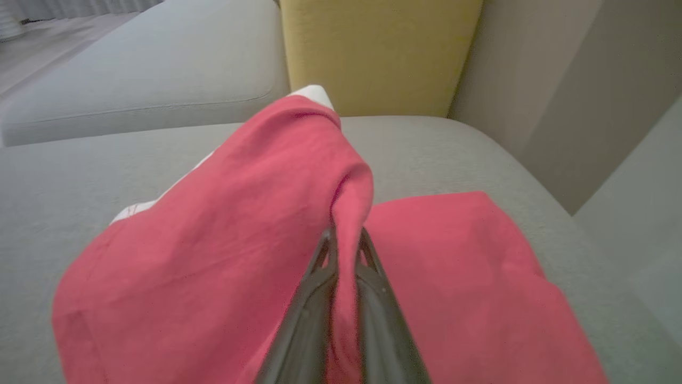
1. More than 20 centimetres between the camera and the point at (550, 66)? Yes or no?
Yes
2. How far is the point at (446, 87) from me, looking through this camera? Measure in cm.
47.1 centimetres
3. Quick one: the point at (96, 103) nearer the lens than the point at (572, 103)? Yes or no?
No
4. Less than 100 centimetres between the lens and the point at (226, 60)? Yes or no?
Yes
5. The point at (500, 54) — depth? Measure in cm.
39.4 centimetres
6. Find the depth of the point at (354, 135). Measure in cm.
35.3 centimetres
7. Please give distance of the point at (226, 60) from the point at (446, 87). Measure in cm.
48.0 centimetres
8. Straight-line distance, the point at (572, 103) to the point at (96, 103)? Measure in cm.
76.2 centimetres
